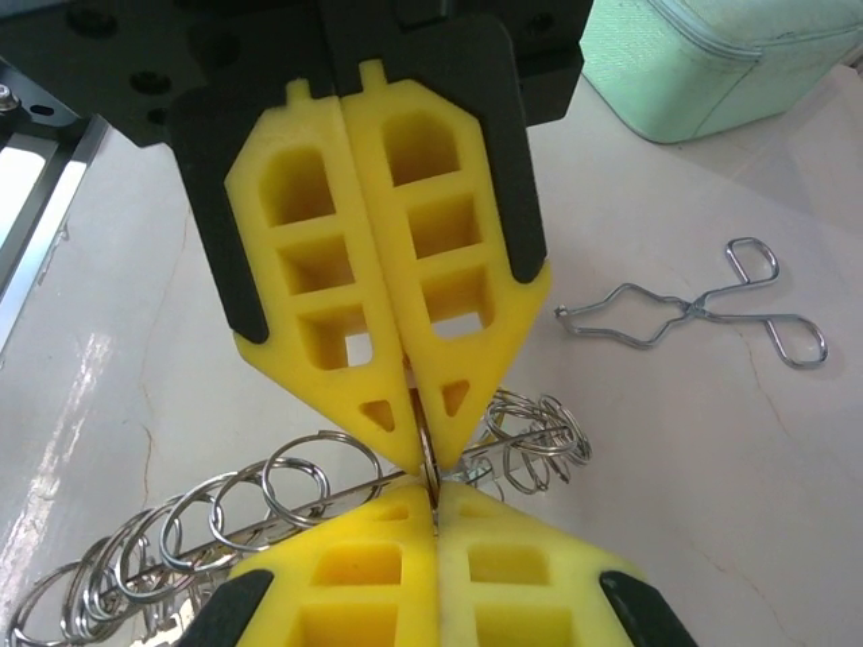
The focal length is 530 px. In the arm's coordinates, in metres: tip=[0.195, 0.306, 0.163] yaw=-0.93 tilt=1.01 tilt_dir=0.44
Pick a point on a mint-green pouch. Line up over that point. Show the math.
Mint-green pouch: pixel (701, 59)
Spot straight below the gripper: (325, 573)
Error right in the image: about 0.219 m
Error up in the image: about 0.327 m
Image right, in the arm's axes = (cos(yaw), sin(yaw)) = (cos(-0.93), sin(-0.93)) = (0.598, -0.802)
Image up, in the arm's axes = (-sin(yaw), cos(yaw)) = (0.802, 0.598)
Move = error right * image right + error up * image up = 0.219 * (0.598, -0.802) + 0.327 * (0.802, 0.598) = (0.393, 0.020) m
Target = tip + move = (0.195, 0.306) + (0.393, 0.020) = (0.588, 0.326) m
Length of the move = sqrt(0.393^2 + 0.020^2) = 0.394 m
Lined up before moving (within 0.02 m)? 0.394 >= 0.02, so no
